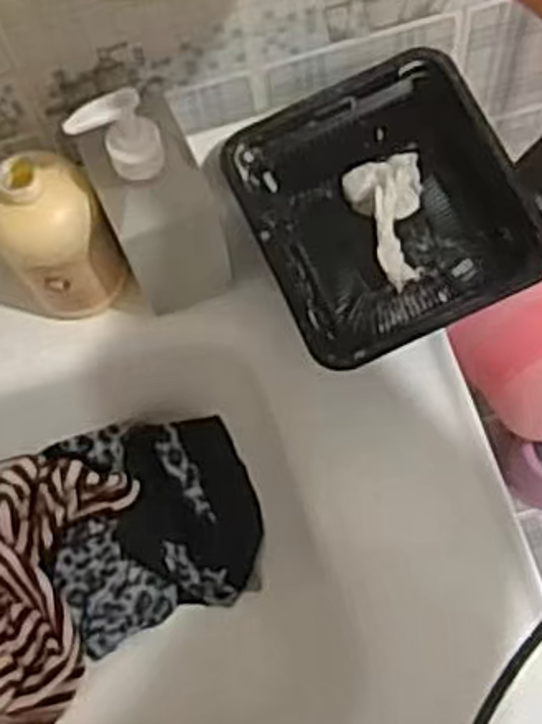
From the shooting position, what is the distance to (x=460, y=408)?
2.264 feet

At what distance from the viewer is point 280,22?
26.95 inches

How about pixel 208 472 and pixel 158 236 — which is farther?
pixel 208 472

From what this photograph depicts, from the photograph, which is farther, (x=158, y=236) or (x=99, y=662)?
(x=99, y=662)

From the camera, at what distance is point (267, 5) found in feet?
2.19

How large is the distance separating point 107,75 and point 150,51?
1.25 inches

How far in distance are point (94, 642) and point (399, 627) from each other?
257 millimetres

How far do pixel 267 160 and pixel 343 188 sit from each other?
0.06m

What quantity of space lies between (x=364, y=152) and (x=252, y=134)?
84 millimetres

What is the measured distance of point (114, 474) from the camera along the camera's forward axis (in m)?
0.81

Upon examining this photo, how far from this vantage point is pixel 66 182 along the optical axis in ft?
2.12

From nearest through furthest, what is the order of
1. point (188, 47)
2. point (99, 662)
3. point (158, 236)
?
1. point (158, 236)
2. point (188, 47)
3. point (99, 662)

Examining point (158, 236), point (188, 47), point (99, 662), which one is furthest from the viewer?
point (99, 662)

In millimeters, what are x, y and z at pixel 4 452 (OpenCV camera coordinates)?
(-214, 74, 834)

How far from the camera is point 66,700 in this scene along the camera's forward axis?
0.78m

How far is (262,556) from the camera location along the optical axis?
2.572 feet

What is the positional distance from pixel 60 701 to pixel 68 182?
397 millimetres

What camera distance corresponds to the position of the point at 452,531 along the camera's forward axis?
2.220 ft

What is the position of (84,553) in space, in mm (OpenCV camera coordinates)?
(-149, 154, 823)

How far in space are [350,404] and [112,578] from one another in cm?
25.3

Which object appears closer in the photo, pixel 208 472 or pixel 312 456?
pixel 312 456

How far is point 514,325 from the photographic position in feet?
4.08

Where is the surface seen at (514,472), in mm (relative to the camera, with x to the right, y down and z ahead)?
(337, 154, 1397)
